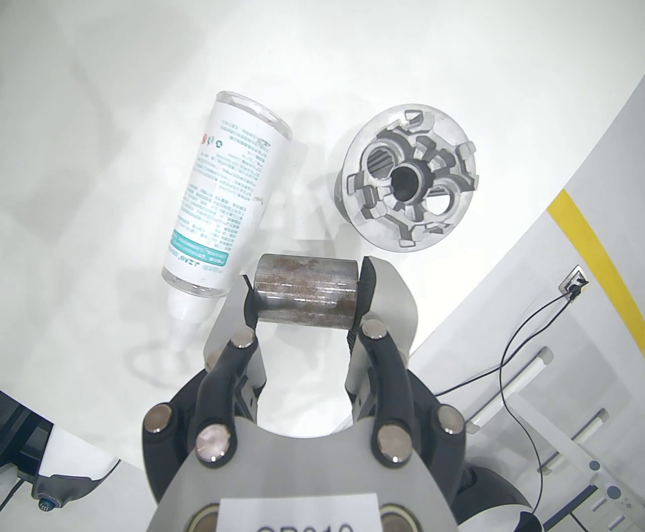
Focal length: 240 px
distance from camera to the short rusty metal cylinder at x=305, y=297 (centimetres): 11
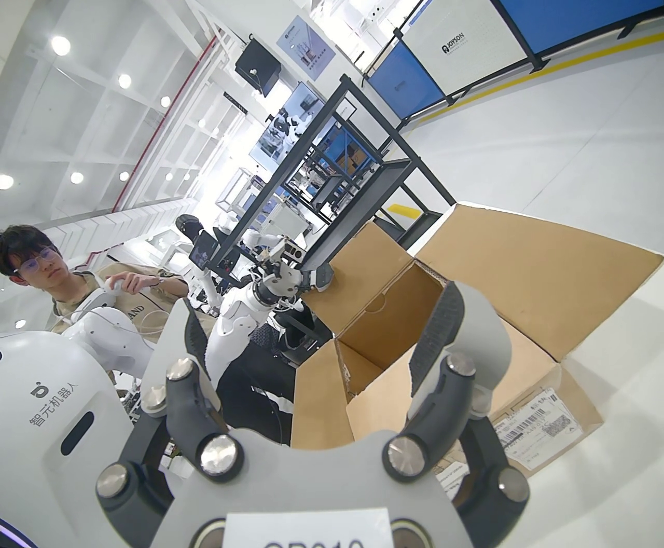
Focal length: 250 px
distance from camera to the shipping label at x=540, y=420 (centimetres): 23
